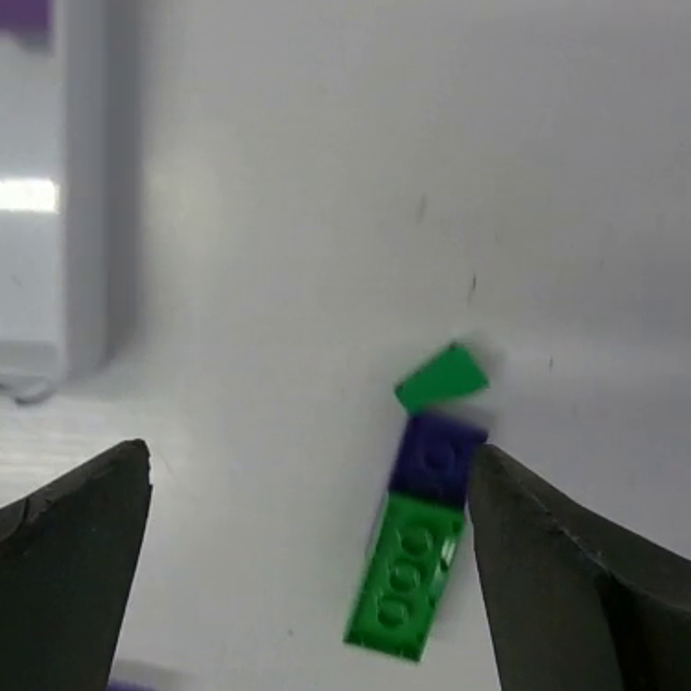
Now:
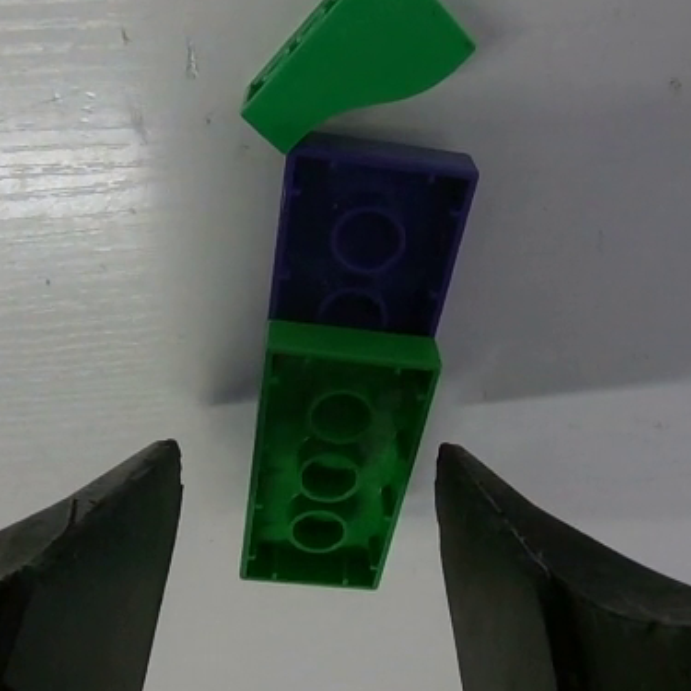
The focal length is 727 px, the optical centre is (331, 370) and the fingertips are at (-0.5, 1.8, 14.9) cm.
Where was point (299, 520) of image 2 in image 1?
[382, 607]
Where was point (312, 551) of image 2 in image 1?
[387, 632]
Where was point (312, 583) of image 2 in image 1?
[384, 652]
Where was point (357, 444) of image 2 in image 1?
[422, 562]
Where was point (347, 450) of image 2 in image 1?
[417, 564]
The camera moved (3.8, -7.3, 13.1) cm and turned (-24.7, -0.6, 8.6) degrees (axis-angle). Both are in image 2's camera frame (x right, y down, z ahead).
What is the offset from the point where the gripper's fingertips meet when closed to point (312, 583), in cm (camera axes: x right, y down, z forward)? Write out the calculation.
Match in image 1: (384, 652)
Lens distortion: small
Corrected for the turn = (384, 652) rotated by (24.7, 0.6, -8.6) degrees = (404, 316)
Shift in y = 316 − 583 = -267 px
Pixels from centre = 316 − 370 = -54 px
Depth = (focal length × move down − pixels from centre × move ahead) ÷ shift = (727 × (-7.3) − (-54) × 13.1) ÷ (-267) = (-5307.1 − (-707.4)) ÷ (-267) = -4599.7 ÷ (-267) = 17.2 cm
Right of the camera = (x − centre x) × depth ÷ focal length = (312 − 331) × 17.2 ÷ 727 = -0.4 cm
Down from the camera = (y − centre y) × depth ÷ focal length = (583 − 370) × 17.2 ÷ 727 = 5.0 cm
From the fingertips = (right, down, depth) − fingertips = (-0.4, 5.0, 17.2) − (-0.5, 1.8, 14.9) = (0.1, 3.2, 2.3) cm
Between the fingers? no
